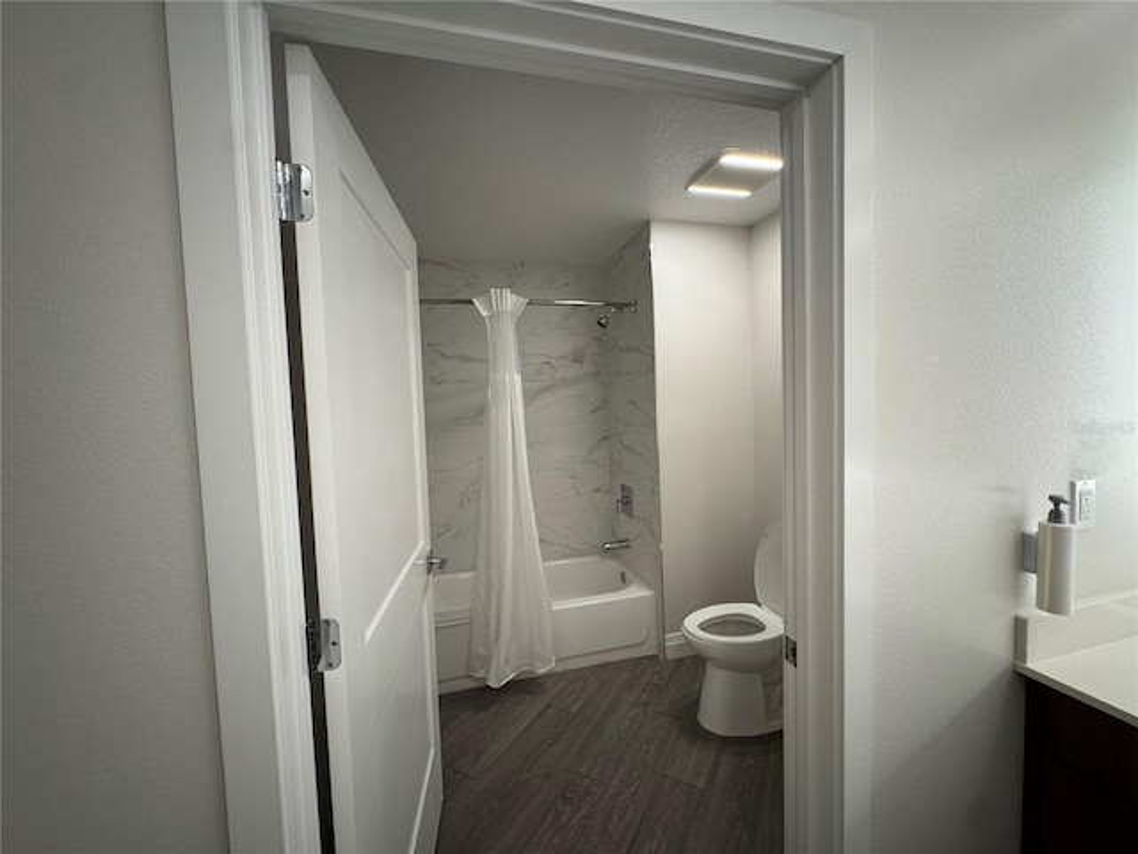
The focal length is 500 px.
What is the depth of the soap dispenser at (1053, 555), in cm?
100.6
